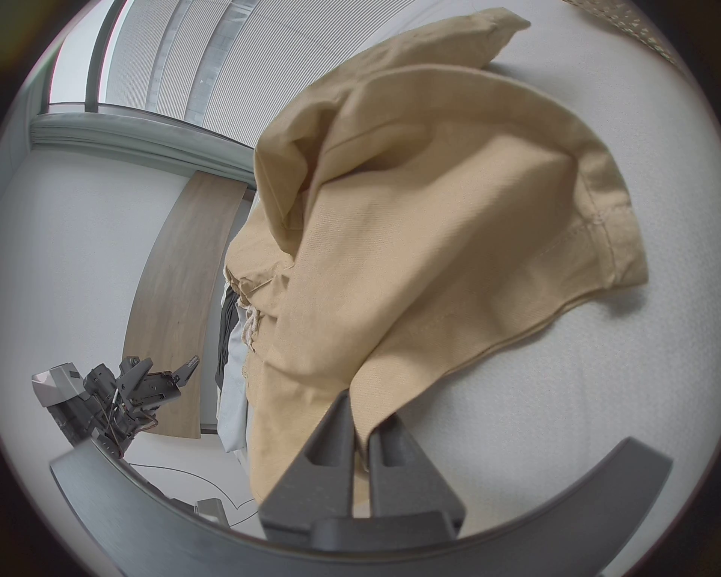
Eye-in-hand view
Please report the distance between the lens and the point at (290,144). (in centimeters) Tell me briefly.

The point at (290,144) sits about 6.7 cm away.

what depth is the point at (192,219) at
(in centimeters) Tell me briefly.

The depth is 85.4 cm.

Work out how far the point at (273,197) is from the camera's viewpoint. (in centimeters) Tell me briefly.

I'd estimate 9.3 cm.

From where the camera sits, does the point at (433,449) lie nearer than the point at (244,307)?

yes

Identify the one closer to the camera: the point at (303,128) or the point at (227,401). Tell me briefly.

The point at (303,128) is closer.

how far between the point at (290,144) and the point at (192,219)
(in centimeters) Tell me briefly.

That's roughly 126.1 cm.

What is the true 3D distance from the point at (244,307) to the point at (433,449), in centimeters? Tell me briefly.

About 33.2 cm.

